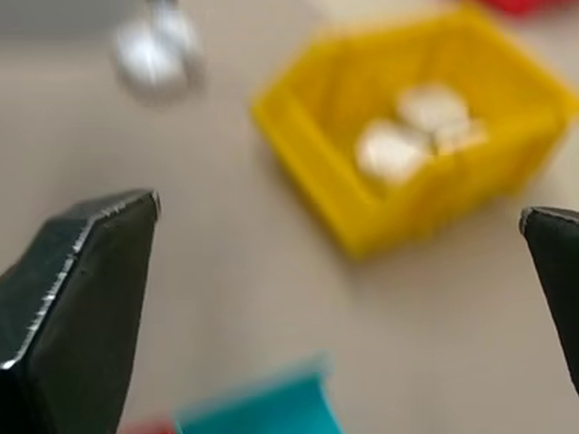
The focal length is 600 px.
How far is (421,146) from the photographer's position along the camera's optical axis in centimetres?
35.5

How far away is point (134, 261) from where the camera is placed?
88 millimetres

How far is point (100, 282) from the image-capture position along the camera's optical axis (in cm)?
7.1

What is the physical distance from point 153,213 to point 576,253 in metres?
0.07

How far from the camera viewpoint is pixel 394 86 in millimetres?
406

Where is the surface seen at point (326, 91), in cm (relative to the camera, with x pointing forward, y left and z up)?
(36.6, -2.3, 7.9)

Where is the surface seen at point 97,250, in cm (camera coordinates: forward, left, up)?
(7.1, 2.3, -0.4)

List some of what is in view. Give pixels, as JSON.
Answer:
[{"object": "bin", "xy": [431, 142]}]

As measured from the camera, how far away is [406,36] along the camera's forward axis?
0.38 meters

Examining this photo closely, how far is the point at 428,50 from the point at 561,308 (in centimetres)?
34.3

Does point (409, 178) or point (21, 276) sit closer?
point (21, 276)

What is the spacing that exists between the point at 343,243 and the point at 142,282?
247 millimetres

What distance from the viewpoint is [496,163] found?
1.084 feet

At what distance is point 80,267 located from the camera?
67 millimetres

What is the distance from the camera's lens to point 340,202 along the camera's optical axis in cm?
31.3

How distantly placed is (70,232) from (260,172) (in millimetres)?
284
